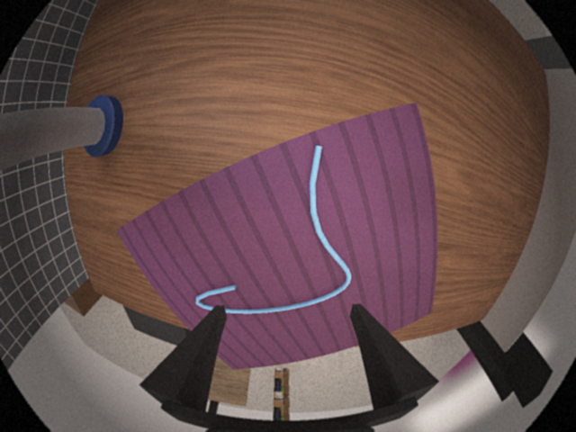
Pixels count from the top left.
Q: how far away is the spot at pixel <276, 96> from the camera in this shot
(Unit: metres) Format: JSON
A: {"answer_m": 0.186}
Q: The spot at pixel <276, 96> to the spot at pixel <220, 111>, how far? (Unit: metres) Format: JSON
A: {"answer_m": 0.063}
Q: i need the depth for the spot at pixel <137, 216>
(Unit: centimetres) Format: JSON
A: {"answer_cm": 23.1}
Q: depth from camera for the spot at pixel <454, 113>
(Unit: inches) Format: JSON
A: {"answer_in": 7.2}
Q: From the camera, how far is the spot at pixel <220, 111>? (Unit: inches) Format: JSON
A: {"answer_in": 7.5}
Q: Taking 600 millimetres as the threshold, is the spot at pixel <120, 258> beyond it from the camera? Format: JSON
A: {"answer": false}
